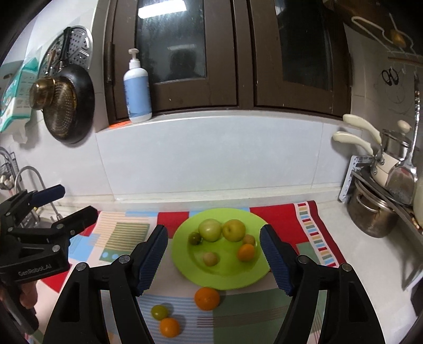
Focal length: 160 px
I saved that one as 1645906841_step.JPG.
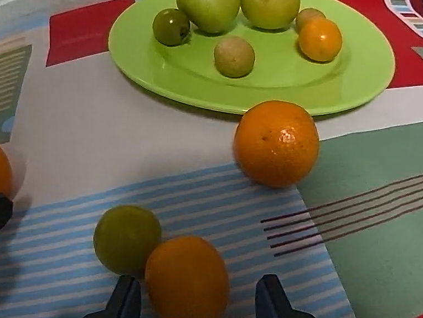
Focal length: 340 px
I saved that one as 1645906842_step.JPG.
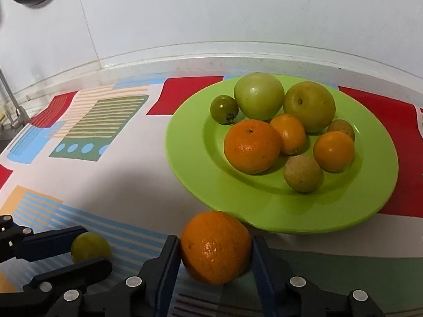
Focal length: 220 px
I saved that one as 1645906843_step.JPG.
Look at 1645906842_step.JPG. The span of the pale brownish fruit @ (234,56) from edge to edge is 3 centimeters.
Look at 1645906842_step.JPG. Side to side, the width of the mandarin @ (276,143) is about 4 centimeters.
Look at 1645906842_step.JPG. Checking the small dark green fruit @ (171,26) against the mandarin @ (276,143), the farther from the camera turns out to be the small dark green fruit.
